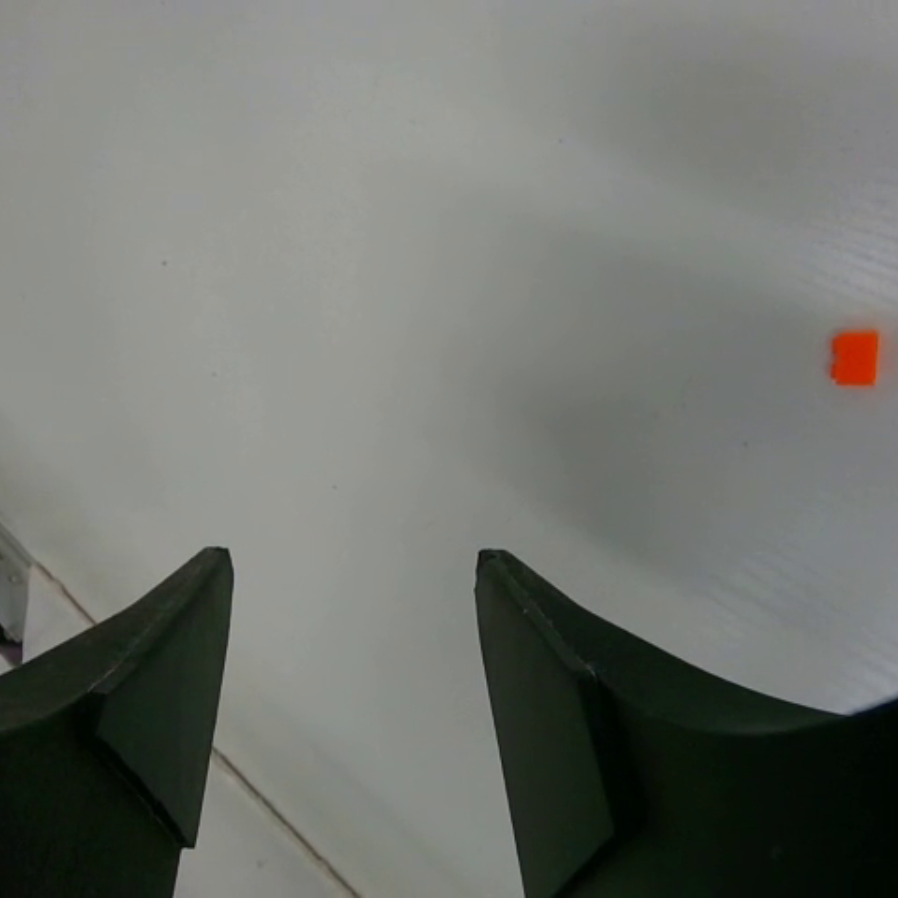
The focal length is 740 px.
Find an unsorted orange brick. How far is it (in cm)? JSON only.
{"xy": [855, 356], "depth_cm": 22.0}
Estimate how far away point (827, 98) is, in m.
0.214
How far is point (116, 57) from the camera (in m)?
0.401
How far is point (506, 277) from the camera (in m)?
0.289
